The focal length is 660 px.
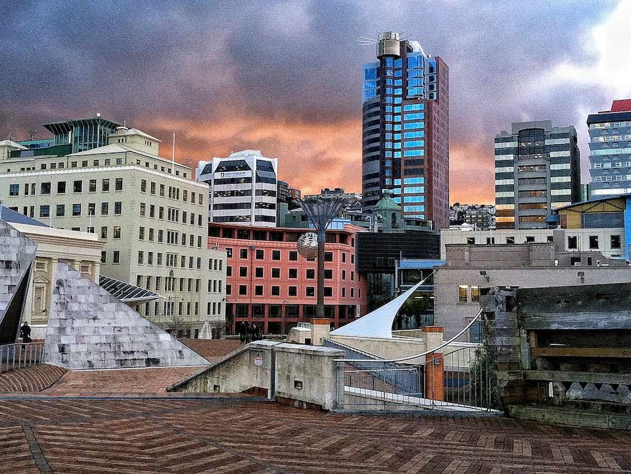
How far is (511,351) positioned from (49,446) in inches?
299

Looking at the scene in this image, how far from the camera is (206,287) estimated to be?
74658 mm

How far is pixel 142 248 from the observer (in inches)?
2556

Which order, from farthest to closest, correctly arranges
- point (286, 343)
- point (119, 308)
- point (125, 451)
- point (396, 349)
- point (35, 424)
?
point (396, 349) > point (119, 308) > point (286, 343) > point (35, 424) > point (125, 451)

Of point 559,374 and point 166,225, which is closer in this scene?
point 559,374

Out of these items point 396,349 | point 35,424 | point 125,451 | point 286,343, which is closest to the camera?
point 125,451

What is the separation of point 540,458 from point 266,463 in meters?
3.27

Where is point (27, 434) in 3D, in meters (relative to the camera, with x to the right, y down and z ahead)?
(-3.67, 2.51, 8.25)

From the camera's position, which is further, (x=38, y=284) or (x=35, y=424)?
(x=38, y=284)

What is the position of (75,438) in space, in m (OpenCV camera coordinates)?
(-3.00, 2.52, 8.11)

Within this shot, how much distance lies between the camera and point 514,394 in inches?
456

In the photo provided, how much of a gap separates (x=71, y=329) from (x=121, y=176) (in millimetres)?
43373

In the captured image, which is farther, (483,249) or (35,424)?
(483,249)

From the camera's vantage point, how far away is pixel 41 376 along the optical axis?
19218mm

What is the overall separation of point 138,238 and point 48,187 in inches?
460

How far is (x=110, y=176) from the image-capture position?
6480 cm

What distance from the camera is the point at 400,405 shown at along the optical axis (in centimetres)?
1333

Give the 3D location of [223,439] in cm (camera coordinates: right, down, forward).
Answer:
(-120, 261, 850)

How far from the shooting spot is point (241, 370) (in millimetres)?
15177

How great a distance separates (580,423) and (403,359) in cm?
333

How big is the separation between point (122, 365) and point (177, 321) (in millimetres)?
43740

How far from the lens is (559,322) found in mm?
11045

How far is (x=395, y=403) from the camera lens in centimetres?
1311
